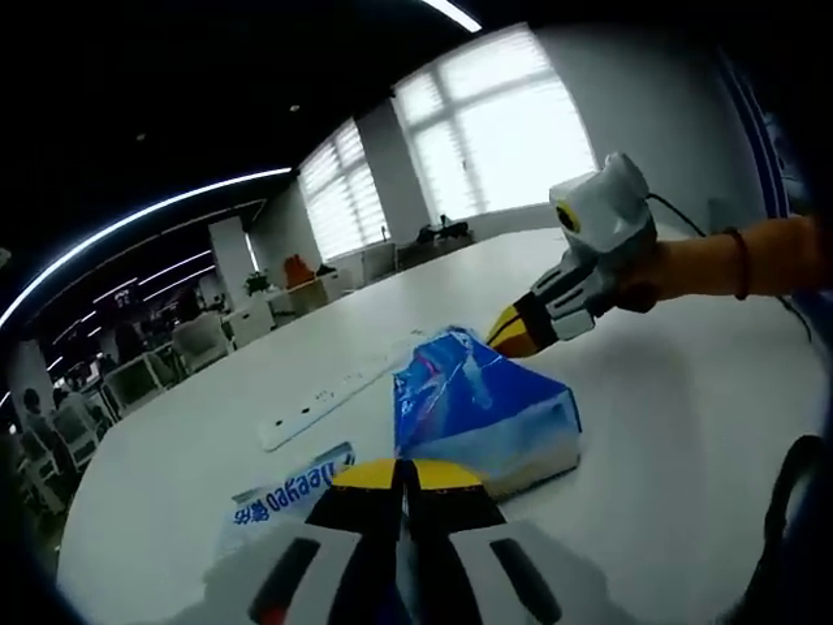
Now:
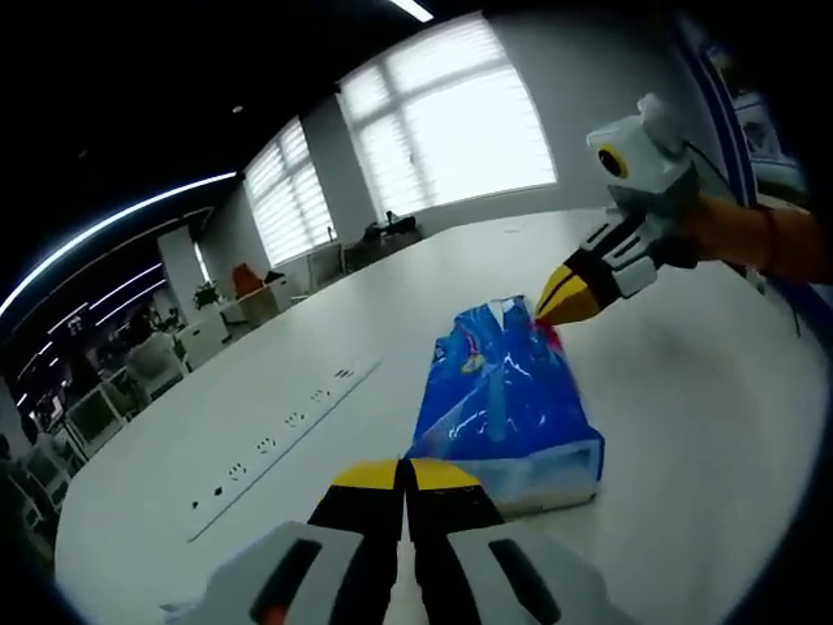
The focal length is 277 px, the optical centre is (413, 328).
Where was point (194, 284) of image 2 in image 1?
[245, 271]
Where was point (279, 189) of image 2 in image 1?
[333, 186]
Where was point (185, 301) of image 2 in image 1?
[234, 287]
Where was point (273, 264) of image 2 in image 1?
[325, 259]
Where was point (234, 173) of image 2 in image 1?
[289, 169]
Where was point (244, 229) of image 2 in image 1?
[297, 223]
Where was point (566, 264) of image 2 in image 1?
moved
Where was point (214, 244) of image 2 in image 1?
[266, 235]
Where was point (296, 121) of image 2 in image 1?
[351, 123]
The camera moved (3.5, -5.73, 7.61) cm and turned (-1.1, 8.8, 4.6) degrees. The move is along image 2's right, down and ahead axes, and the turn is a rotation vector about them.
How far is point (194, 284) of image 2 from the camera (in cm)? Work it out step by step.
Match in image 1: (245, 271)
Lens distortion: too large to triangulate
Estimated depth ≈ 374.1 cm
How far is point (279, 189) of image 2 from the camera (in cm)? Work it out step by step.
Match in image 1: (333, 186)
Lens distortion: too large to triangulate
Estimated depth ≈ 307.7 cm
